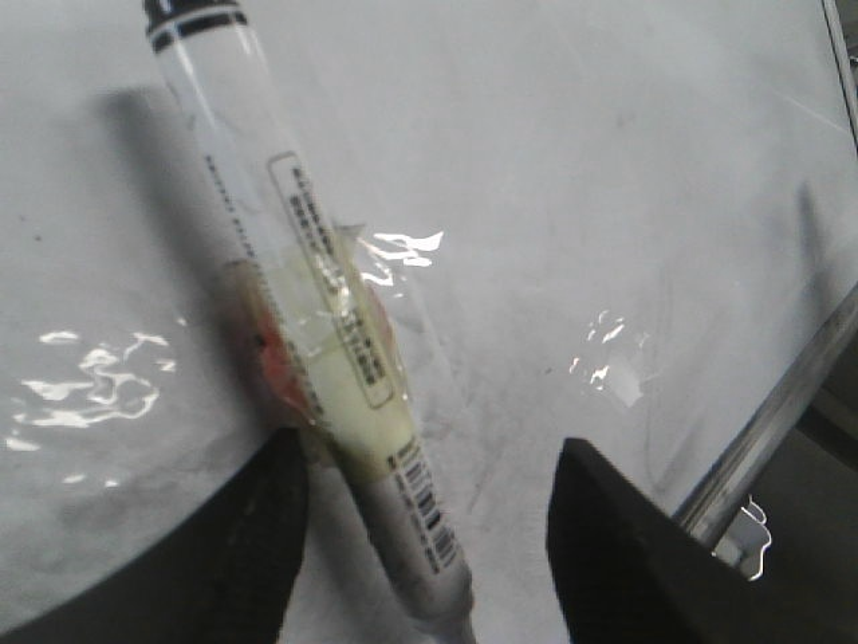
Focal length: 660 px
Operator: What is the marker at (204, 40)'s position relative to the fingertips, in the tool frame? Answer in a sentence.
Robot: I'd say 0.032 m to the left, 0.072 m up and 0.005 m forward.
